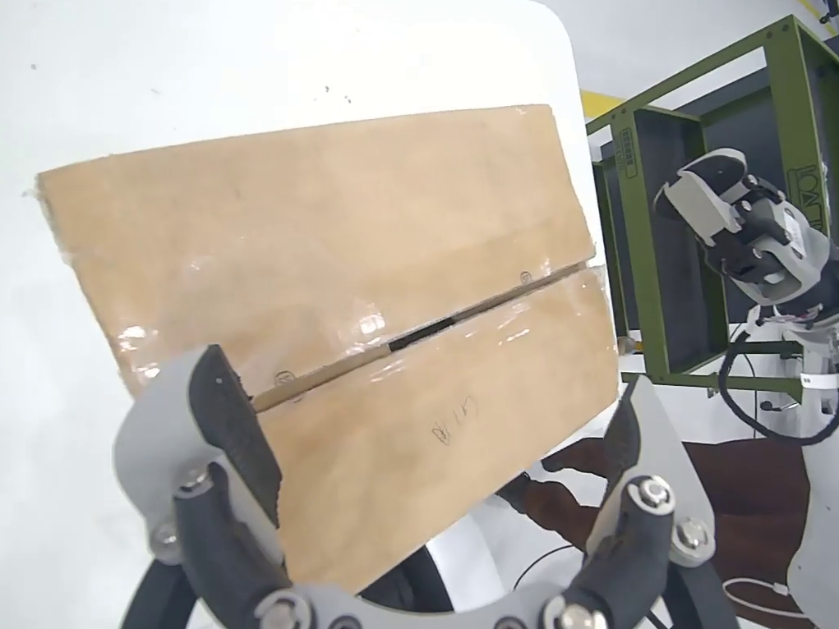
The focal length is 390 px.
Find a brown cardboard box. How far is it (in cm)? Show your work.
Position in the image: (304, 251)
Edges: (288, 130), (418, 546)
Span in pixels = √((418 - 288)² + (546 - 130)²) = 436 px
Physical span ≈ 24.1 cm
Depth = focal length · physical span / span in pixels = 390 · 24.1 / 436 = 21.6 cm
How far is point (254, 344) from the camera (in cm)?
18.4
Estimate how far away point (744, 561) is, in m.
0.662
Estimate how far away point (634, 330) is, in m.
1.249
